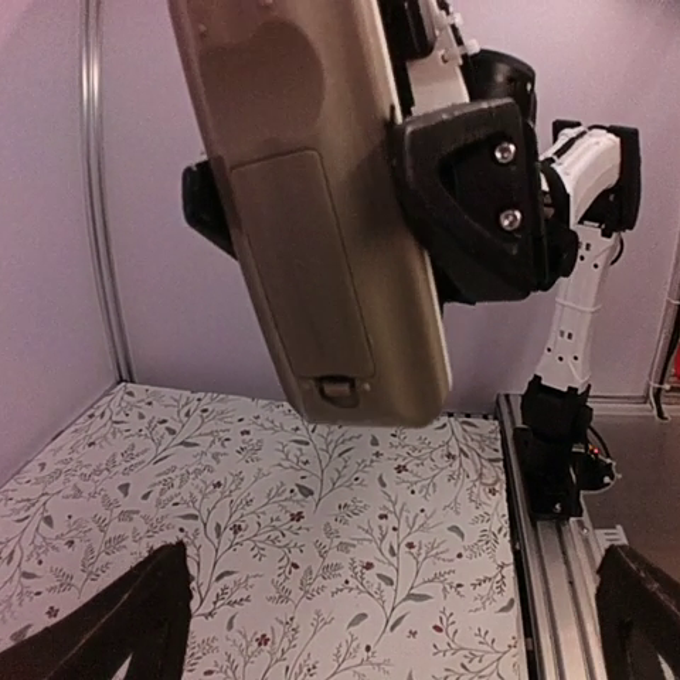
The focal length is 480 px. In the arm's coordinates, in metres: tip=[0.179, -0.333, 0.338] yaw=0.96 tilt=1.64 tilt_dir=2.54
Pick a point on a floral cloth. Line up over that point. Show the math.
Floral cloth: at (350, 556)
Spot straight below the gripper: below the picture
Gap right in the picture ~ -0.039 m
Gap up in the picture ~ 0.303 m
Picture right, in the arm's axes = (cos(yaw), sin(yaw)) = (cos(0.96), sin(0.96)) = (0.574, 0.819)
Picture up, in the arm's axes = (-sin(yaw), cos(yaw)) = (-0.819, 0.574)
Move = gap right * picture right + gap up * picture up = -0.039 * (0.574, 0.819) + 0.303 * (-0.819, 0.574) = (-0.271, 0.142) m
New position = tip + move = (0.179, -0.333) + (-0.271, 0.142) = (-0.092, -0.191) m
Distance to move = sqrt((-0.271)**2 + 0.142**2) = 0.306 m
Lined up before moving (within 0.02 m)? 0.306 >= 0.02, so no
